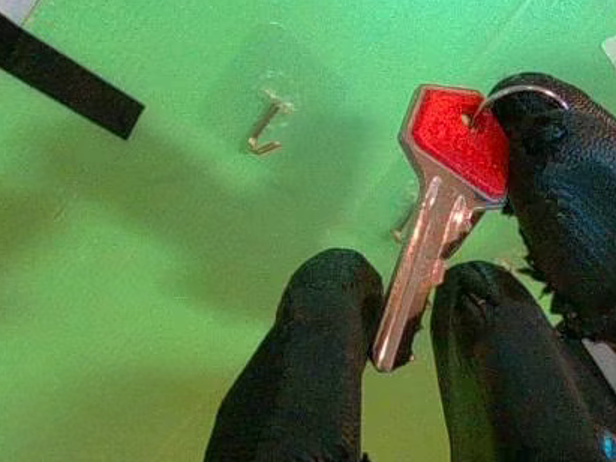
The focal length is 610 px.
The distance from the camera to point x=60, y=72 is 23.4 cm.
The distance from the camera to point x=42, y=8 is 22.2 cm.
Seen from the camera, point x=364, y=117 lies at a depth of 29.0 cm.
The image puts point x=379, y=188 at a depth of 31.2 cm.
